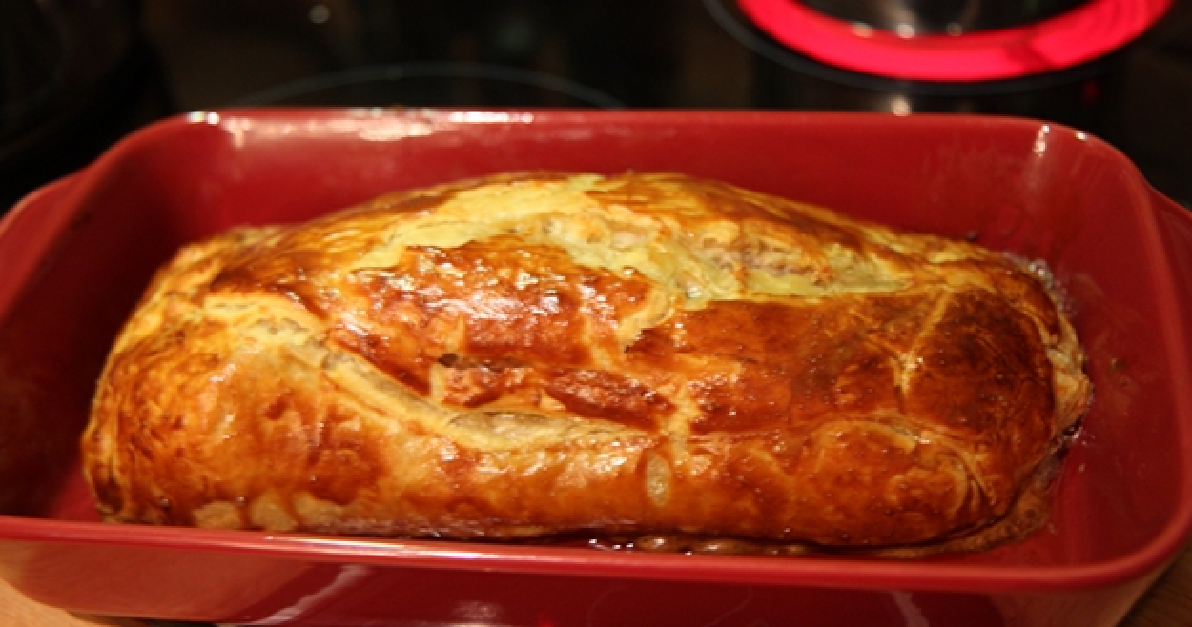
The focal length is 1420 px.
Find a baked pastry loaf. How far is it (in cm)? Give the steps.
Position in the image: (586, 372)
Opposite edges: (105, 372), (1082, 372)
Size in the image = 1082 - 105 = 977 px
Physical size ≈ 27.5 cm
Depth = focal length × physical size / size in the image = 1420 × 27.5 / 977 = 40.0 cm
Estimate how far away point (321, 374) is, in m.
0.402
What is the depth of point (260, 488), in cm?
40.0
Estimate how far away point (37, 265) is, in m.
0.436
